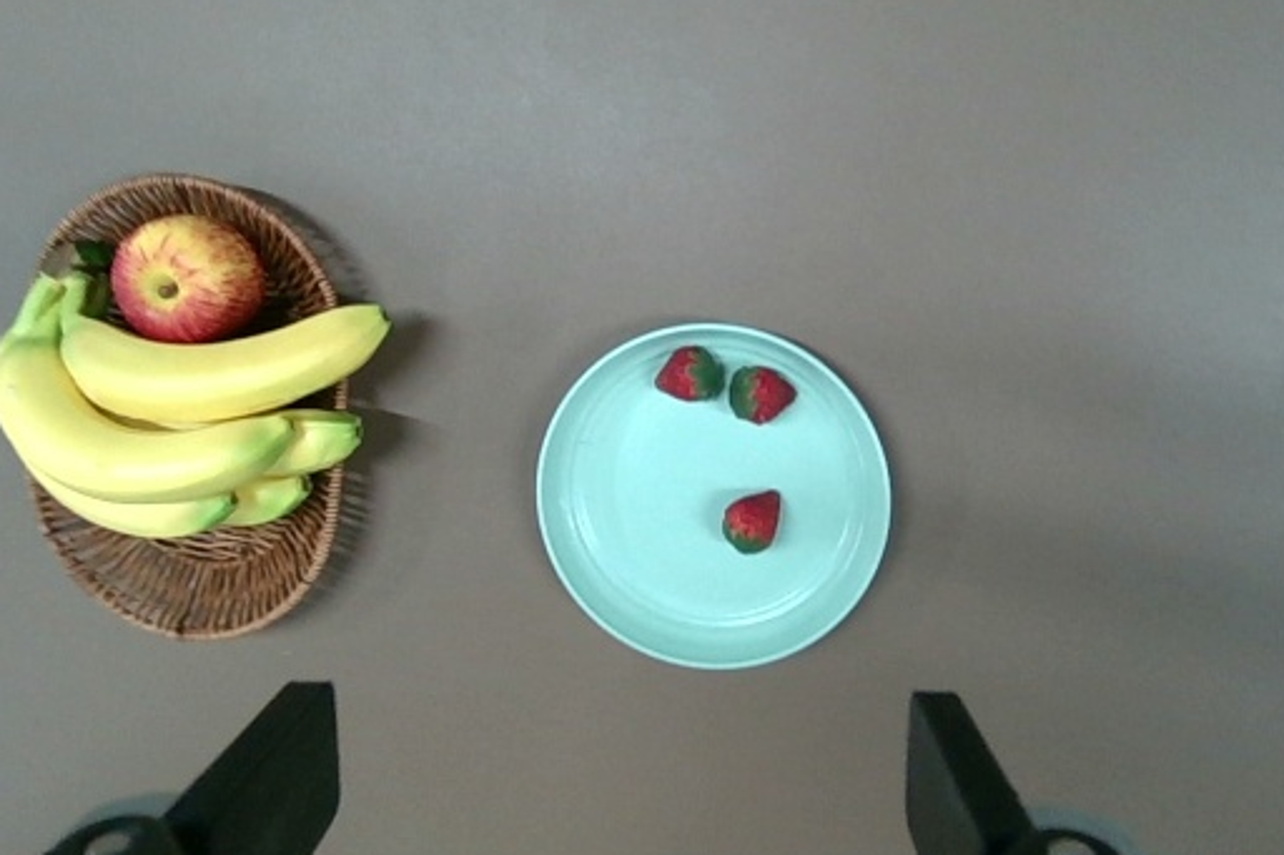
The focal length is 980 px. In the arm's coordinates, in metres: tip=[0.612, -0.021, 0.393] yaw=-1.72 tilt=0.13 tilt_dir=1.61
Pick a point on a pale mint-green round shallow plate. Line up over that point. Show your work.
Pale mint-green round shallow plate: pixel (640, 467)
Where the gripper would land: (752, 417)
Gap right in the image ~ -0.067 m
Gap up in the image ~ -0.034 m
Image right, in the arm's axes = (cos(yaw), sin(yaw)) = (cos(-1.72), sin(-1.72)) = (-0.149, -0.989)
Image up, in the arm's axes = (-sin(yaw), cos(yaw)) = (0.989, -0.149)
Move = gap right * image right + gap up * image up = -0.067 * (-0.149, -0.989) + (-0.034) * (0.989, -0.149) = (-0.024, 0.071) m
New position = tip + move = (0.612, -0.021) + (-0.024, 0.071) = (0.588, 0.050) m
Distance to move = sqrt((-0.024)**2 + 0.071**2) = 0.075 m
Lined up before moving (within 0.02 m)? 0.075 >= 0.02, so no
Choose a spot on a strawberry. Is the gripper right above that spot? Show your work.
Strawberry: pixel (690, 374)
Where the gripper would land: (752, 417)
Gap right in the image ~ -0.032 m
Gap up in the image ~ 0.024 m
Image right, in the arm's axes = (cos(yaw), sin(yaw)) = (cos(-1.72), sin(-1.72)) = (-0.149, -0.989)
Image up, in the arm's axes = (-sin(yaw), cos(yaw)) = (0.989, -0.149)
Move = gap right * image right + gap up * image up = -0.032 * (-0.149, -0.989) + 0.024 * (0.989, -0.149) = (0.029, 0.028) m
New position = tip + move = (0.612, -0.021) + (0.029, 0.028) = (0.641, 0.007) m
Distance to move = sqrt(0.029**2 + 0.028**2) = 0.040 m
Lined up (within 0.02 m)? 0.040 >= 0.02, so no
